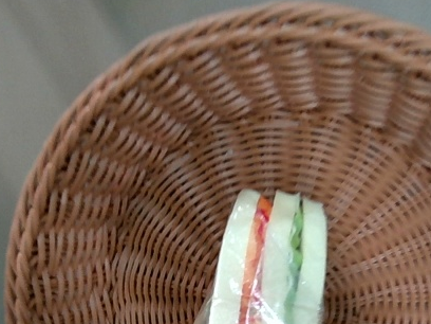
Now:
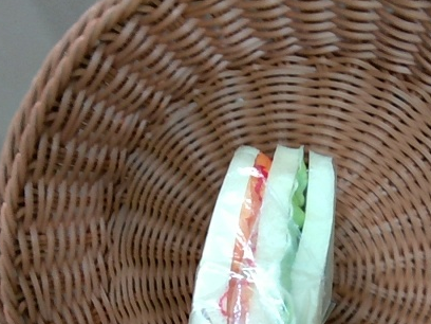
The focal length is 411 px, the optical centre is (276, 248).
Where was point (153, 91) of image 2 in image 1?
[152, 145]
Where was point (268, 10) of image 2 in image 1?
[254, 76]
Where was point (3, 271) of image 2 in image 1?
[19, 313]
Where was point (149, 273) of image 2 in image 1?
[151, 308]
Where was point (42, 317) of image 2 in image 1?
out of view
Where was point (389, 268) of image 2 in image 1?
[368, 302]
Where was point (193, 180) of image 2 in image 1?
[189, 224]
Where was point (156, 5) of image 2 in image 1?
[153, 77]
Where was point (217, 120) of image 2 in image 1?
[209, 170]
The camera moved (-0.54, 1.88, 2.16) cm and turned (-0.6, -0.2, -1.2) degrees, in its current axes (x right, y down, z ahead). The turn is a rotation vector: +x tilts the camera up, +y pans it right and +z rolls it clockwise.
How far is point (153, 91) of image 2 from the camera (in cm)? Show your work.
In image 1: (152, 145)
Lens distortion: small
Without the rotation = (152, 145) rotated by (0.6, 0.2, 1.2) degrees = (155, 138)
Parallax in y = 138 - 91 = 47 px
Pixels from centre = 138 - 248 = -110 px
Depth = (focal length * move down - pixels from centre * move ahead) / parallax = (411 * 1.88 - (-110) * 2.16) / 47 = (772.68 - (-237.6)) / 47 = 1010.28 / 47 = 21.5 cm
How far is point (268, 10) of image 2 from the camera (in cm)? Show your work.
In image 1: (254, 76)
Lens distortion: small
Without the rotation = (254, 76) rotated by (0.6, 0.2, 1.2) degrees = (259, 71)
Parallax in y = 71 - 10 = 61 px
Pixels from centre = 71 - 248 = -177 px
Depth = (focal length * move down - pixels from centre * move ahead) / parallax = (411 * 1.88 - (-177) * 2.16) / 61 = (772.68 - (-382.32)) / 61 = 1155 / 61 = 18.9 cm
